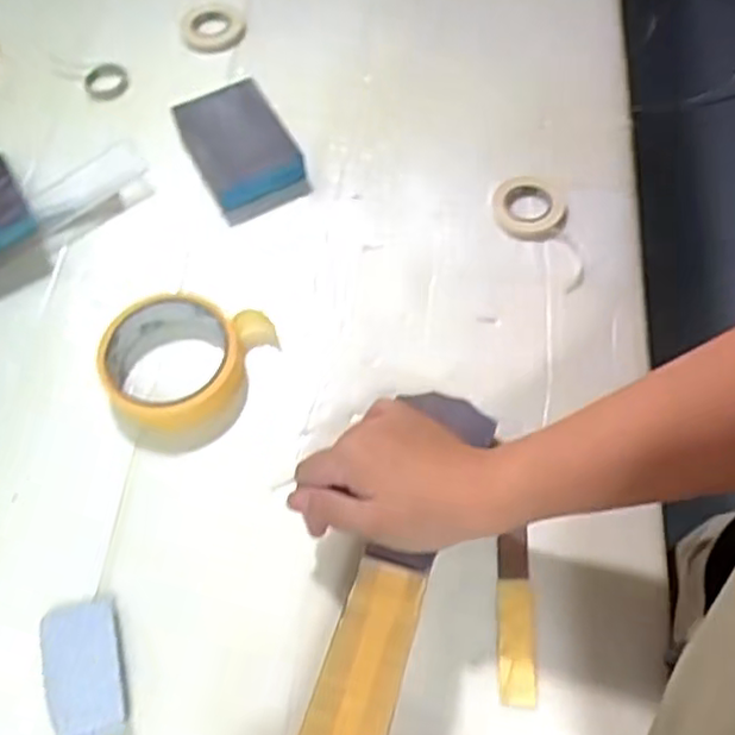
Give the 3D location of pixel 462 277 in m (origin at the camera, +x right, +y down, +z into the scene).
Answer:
(0.067, -0.064, 0.548)

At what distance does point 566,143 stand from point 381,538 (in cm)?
35.1

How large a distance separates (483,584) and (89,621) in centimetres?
22.5

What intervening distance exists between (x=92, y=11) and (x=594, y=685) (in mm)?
711

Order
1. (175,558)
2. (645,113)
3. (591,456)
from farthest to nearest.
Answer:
(645,113)
(175,558)
(591,456)

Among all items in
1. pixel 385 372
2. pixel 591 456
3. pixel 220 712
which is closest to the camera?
pixel 591 456

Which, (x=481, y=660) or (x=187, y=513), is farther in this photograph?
(x=187, y=513)

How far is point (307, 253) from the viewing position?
0.57m

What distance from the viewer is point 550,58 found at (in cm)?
70.7

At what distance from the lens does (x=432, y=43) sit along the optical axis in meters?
0.69

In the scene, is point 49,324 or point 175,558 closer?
point 175,558

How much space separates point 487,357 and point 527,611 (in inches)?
6.59

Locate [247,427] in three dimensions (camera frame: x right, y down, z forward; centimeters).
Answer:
(-7.7, 3.9, 50.1)

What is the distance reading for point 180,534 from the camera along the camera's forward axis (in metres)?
0.47

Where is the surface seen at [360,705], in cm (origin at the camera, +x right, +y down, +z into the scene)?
(-0.3, 15.8, 36.1)

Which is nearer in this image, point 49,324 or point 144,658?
point 144,658

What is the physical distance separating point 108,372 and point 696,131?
141.2 centimetres

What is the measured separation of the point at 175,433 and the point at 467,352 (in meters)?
0.20

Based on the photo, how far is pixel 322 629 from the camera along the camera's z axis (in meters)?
0.44

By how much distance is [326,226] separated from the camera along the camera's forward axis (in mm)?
580

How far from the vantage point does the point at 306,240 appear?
1.898 ft

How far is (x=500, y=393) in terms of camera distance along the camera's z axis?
51.3 cm

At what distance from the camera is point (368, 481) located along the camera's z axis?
40.0 centimetres
